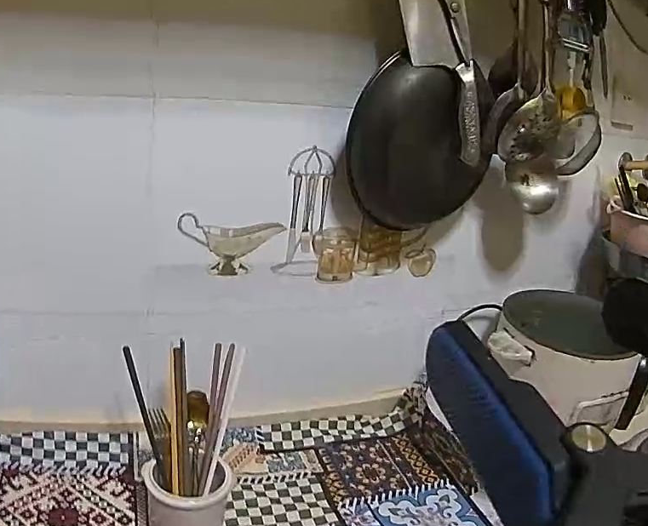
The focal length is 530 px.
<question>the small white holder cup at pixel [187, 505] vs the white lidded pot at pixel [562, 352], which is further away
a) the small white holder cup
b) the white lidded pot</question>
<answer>b) the white lidded pot</answer>
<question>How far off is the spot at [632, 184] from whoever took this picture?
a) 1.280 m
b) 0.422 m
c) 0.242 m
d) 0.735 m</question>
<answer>d) 0.735 m</answer>
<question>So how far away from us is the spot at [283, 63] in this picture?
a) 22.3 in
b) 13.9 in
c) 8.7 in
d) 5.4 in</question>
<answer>a) 22.3 in</answer>
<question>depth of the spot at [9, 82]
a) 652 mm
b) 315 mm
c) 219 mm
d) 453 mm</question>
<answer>d) 453 mm</answer>
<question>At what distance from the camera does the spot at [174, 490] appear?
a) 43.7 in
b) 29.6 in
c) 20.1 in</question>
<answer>c) 20.1 in</answer>
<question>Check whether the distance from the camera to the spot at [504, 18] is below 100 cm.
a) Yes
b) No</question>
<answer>a) Yes</answer>
